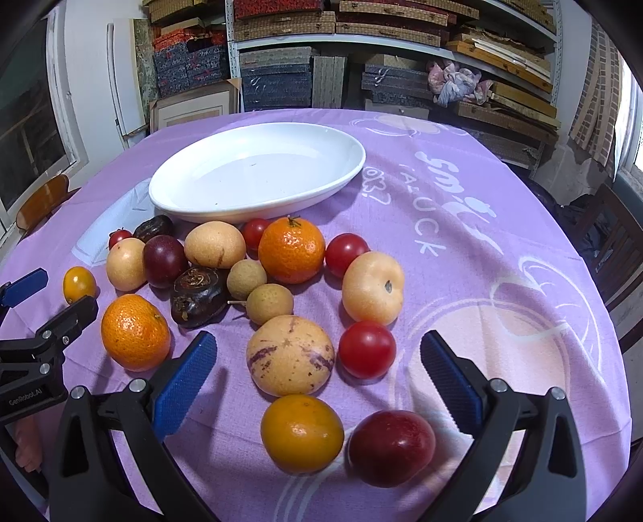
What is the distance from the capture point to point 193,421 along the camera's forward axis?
107 millimetres

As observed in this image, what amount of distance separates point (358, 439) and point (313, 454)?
2.0cm

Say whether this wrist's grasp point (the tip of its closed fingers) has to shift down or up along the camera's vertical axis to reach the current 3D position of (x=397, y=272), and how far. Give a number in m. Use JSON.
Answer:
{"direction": "up", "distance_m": 0.032}

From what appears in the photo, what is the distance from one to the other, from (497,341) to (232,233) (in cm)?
20.6

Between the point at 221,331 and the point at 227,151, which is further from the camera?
the point at 227,151

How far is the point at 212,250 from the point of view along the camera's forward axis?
0.159m

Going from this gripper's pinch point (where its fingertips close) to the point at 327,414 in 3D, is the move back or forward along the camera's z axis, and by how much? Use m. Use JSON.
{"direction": "back", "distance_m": 0.038}

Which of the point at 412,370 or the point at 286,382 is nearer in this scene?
the point at 286,382

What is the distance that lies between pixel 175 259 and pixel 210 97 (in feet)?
4.530

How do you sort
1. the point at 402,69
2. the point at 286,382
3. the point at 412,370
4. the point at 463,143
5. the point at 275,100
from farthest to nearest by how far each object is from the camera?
the point at 275,100 → the point at 402,69 → the point at 463,143 → the point at 412,370 → the point at 286,382

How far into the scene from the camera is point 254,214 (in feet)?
0.616

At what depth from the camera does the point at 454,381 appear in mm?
73

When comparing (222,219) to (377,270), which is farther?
(222,219)

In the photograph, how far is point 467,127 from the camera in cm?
98.1

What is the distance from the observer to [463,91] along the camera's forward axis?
0.844 m

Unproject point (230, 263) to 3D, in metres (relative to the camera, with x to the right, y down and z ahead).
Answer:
(-0.061, -0.001, 0.165)

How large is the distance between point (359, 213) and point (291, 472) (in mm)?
214

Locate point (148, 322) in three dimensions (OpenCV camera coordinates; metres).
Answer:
(-0.096, 0.033, 0.114)

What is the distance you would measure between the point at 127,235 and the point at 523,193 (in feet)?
1.813

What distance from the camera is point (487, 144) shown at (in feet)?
3.266

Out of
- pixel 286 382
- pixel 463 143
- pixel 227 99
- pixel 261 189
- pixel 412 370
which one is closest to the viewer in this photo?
pixel 286 382

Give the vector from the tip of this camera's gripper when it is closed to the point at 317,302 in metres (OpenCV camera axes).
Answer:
(-0.001, -0.011, 0.036)

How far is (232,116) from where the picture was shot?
1.855 feet

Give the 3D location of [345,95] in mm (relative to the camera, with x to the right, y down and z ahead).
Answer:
(159, -959, 1160)

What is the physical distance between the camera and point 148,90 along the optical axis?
103.1 centimetres

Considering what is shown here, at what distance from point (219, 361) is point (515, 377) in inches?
7.79

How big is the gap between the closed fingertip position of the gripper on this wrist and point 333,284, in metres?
0.052
